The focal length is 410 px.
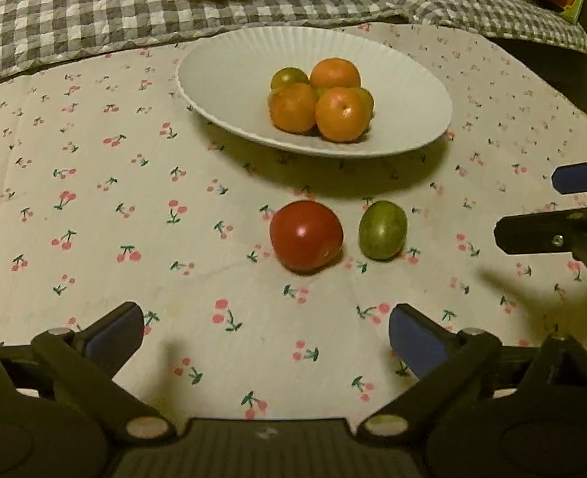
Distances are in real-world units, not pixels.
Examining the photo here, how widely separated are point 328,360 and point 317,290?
0.129 ft

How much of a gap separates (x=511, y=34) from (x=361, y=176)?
0.55 m

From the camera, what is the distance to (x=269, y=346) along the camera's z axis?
184 mm

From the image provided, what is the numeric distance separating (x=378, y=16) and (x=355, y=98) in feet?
0.96

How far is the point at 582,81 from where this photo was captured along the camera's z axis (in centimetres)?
78.5

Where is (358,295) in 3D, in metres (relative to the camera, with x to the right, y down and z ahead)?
(0.033, 0.029, 0.208)

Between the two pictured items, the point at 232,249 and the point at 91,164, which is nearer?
the point at 232,249

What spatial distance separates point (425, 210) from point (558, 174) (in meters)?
0.10

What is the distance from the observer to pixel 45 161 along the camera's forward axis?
0.25 metres

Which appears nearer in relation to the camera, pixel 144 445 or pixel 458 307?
pixel 144 445

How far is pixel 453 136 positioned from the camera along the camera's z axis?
325mm

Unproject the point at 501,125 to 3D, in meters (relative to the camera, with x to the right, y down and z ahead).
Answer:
(0.206, -0.107, 0.352)

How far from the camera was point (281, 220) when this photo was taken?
0.669ft

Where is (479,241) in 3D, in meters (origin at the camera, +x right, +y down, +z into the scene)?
(0.119, 0.003, 0.242)

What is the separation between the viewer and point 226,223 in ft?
0.76

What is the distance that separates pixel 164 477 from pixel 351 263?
181mm

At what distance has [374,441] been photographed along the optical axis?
0.06 m

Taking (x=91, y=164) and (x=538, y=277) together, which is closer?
(x=538, y=277)

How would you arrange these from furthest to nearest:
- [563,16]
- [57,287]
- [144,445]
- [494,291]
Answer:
1. [563,16]
2. [494,291]
3. [57,287]
4. [144,445]

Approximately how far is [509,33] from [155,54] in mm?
589

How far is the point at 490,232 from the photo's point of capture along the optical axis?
0.815 feet

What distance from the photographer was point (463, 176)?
0.28 m

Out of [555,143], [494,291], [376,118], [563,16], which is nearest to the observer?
[494,291]
